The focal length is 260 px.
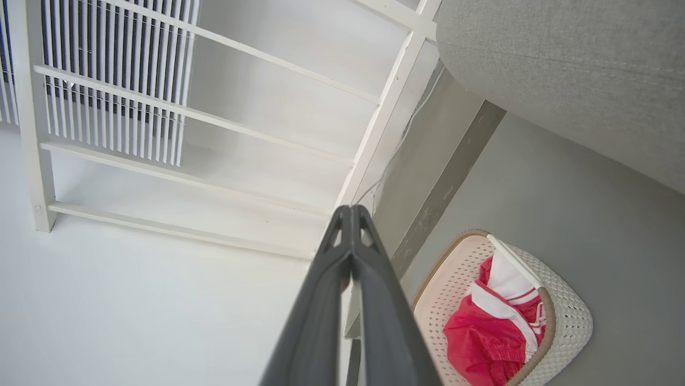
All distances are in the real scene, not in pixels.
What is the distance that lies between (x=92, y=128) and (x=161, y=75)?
286 millimetres

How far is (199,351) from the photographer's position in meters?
0.785

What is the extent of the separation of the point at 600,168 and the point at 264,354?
3.217 feet

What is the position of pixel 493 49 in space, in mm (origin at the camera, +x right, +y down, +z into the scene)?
(153, -145, 266)

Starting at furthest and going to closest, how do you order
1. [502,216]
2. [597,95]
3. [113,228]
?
1. [113,228]
2. [502,216]
3. [597,95]

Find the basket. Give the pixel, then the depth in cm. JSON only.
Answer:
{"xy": [567, 317], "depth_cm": 31.6}

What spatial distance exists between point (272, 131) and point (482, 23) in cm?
79.5

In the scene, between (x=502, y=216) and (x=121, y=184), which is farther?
(x=121, y=184)

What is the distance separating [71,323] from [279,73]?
0.962m

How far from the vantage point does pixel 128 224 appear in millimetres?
788

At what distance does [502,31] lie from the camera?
9.76 inches

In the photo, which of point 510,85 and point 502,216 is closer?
point 510,85

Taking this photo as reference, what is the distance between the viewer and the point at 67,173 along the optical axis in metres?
0.773

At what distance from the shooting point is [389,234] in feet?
2.813

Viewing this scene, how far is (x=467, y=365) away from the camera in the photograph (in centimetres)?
44.5

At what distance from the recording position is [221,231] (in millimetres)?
897

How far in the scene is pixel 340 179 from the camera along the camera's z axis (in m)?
1.064

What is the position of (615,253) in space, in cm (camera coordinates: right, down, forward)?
(39.2, 9.3, 36.3)
